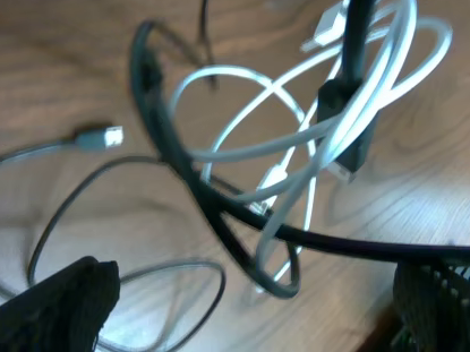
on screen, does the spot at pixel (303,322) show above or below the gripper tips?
The spot at pixel (303,322) appears below the gripper tips in the picture.
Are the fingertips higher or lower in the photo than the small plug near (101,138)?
In the photo, the fingertips appear lower than the small plug near (101,138).
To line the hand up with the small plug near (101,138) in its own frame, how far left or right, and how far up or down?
Move the gripper 12.8 centimetres to the left and 5.2 centimetres down.
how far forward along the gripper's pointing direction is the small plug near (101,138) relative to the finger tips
Looks like 20.0 centimetres.
